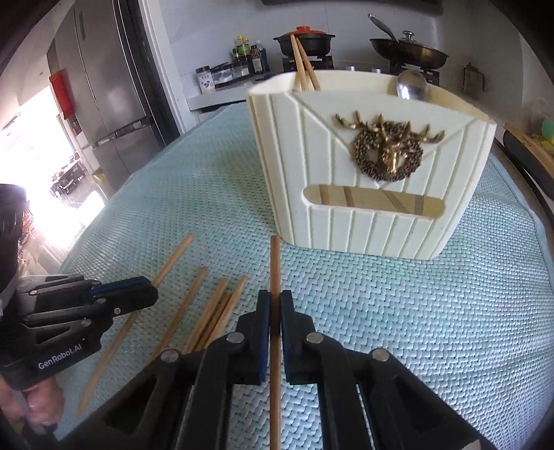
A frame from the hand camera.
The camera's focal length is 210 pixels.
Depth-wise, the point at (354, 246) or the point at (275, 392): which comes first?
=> the point at (275, 392)
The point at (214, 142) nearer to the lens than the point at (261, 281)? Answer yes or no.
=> no
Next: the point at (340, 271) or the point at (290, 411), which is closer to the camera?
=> the point at (290, 411)
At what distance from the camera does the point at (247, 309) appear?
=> 15.2 centimetres
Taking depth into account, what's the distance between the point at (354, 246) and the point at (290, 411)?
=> 12.7 centimetres
